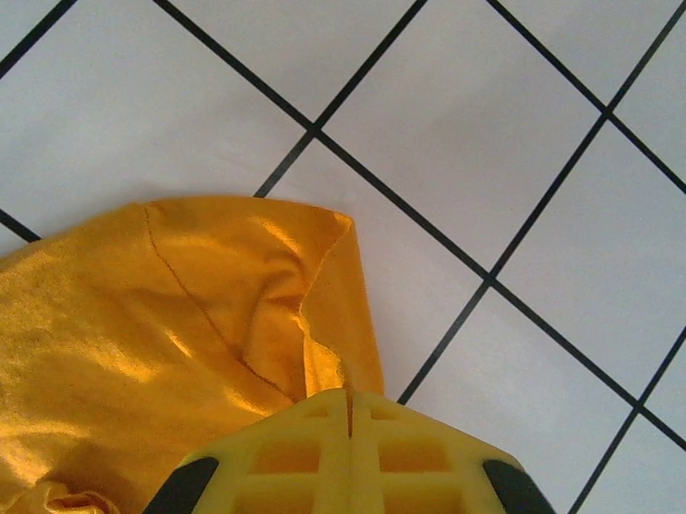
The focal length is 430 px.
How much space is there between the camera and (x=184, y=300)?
16.2 centimetres

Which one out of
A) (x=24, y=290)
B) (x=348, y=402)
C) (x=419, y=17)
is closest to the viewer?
(x=348, y=402)

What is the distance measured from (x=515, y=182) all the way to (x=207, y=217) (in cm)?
13.4

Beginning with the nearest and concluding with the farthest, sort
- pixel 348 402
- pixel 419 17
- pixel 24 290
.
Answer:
1. pixel 348 402
2. pixel 24 290
3. pixel 419 17

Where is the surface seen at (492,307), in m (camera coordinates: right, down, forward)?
(0.067, 0.021, 0.187)

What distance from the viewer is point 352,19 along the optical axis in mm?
177

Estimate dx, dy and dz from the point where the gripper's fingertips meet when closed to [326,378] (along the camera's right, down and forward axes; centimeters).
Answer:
(-0.7, 0.9, 6.0)

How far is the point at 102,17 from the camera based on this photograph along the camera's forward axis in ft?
0.521

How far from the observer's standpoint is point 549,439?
0.192 metres

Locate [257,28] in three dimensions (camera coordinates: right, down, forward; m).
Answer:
(-0.034, -0.093, 0.170)

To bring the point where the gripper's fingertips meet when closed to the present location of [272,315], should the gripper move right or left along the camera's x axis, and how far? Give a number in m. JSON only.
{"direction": "left", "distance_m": 0.028}

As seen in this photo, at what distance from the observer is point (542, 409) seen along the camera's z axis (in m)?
0.191

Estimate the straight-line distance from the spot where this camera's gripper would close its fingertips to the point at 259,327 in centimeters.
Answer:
7.8

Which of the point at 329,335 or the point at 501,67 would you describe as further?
the point at 501,67

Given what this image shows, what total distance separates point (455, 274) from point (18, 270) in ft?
0.550

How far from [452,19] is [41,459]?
0.238 meters

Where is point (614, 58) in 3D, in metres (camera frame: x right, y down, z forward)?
(0.131, -0.096, 0.201)

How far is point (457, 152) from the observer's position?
0.185 meters

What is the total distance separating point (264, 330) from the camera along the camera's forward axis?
6.46 inches

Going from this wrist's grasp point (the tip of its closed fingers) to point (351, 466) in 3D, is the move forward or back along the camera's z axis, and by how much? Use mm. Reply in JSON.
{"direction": "back", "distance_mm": 31}

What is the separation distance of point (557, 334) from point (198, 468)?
17.8 centimetres

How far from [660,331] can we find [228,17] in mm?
242

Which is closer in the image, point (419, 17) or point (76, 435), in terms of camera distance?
point (76, 435)

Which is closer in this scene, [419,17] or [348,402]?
[348,402]

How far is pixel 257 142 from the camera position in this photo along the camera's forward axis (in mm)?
169

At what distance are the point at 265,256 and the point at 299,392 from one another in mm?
55

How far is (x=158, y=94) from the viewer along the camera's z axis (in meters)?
0.162
